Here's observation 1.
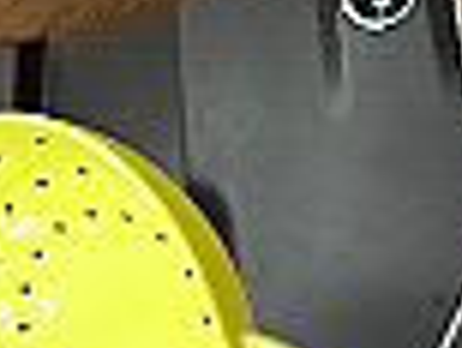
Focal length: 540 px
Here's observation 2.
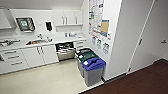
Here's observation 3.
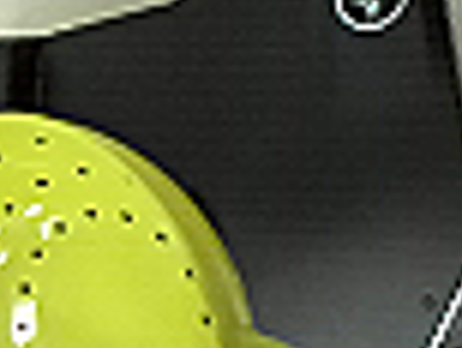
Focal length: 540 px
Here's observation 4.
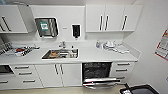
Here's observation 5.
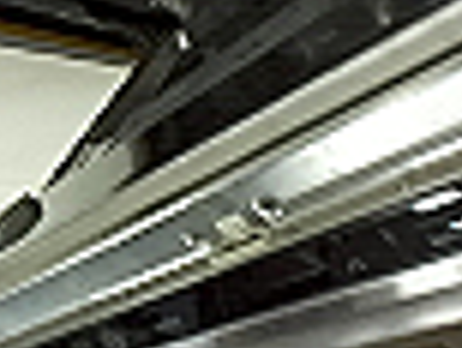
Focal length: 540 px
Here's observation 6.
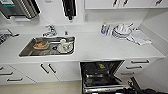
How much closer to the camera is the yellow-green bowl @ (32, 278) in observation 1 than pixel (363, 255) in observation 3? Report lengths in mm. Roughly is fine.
248 millimeters
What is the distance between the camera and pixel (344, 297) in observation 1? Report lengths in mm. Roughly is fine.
414 millimeters
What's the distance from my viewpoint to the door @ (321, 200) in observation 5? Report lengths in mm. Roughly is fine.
251 millimeters
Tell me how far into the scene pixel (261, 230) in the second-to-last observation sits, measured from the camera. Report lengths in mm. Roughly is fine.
282 millimeters
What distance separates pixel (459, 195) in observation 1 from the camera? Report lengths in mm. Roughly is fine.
394 millimeters
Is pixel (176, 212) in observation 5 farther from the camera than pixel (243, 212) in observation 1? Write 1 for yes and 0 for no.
0
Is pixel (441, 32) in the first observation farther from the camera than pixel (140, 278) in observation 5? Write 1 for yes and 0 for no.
1
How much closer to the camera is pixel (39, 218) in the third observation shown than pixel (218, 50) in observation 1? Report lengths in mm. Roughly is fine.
303 millimeters
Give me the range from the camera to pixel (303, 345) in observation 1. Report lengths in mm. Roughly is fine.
420 millimeters
